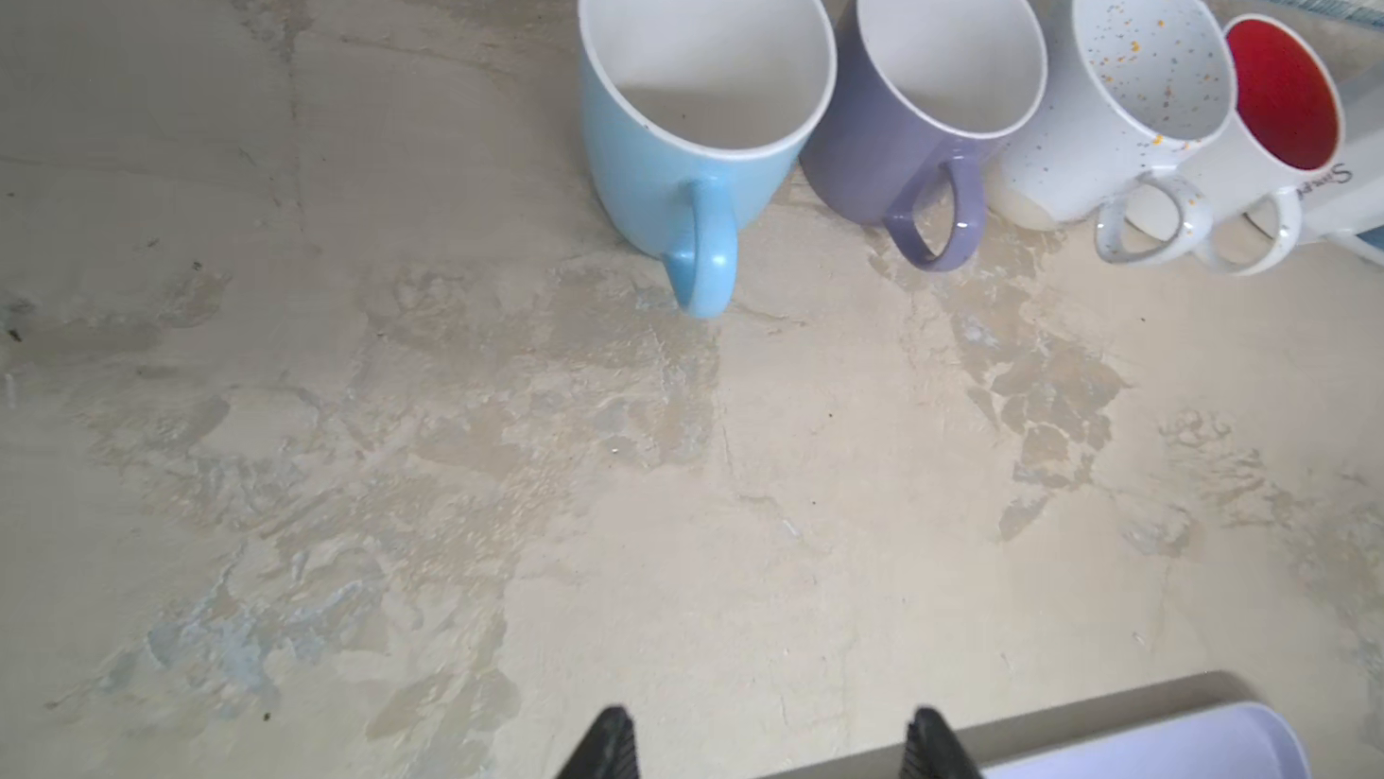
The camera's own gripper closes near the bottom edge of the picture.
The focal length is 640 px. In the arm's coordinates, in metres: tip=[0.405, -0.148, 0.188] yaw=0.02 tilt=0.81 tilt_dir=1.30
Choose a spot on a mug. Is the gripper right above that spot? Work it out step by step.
Mug: pixel (942, 45)
Spot straight below the gripper: (647, 655)
Error right in the picture ≈ 0.118 m
Error up in the picture ≈ 0.251 m
Picture right, in the arm's axes = (cos(yaw), sin(yaw)) = (cos(0.02), sin(0.02)) = (1.000, 0.020)
Picture up, in the arm's axes = (-sin(yaw), cos(yaw)) = (-0.020, 1.000)
Move = error right × picture right + error up × picture up = 0.118 × (1.000, 0.020) + 0.251 × (-0.020, 1.000) = (0.113, 0.253) m
Goal = tip + move = (0.405, -0.148) + (0.113, 0.253) = (0.518, 0.105) m
Distance to move = √(0.113² + 0.253²) = 0.277 m
Lined up (within 0.02 m)? 0.277 ≥ 0.02, so no
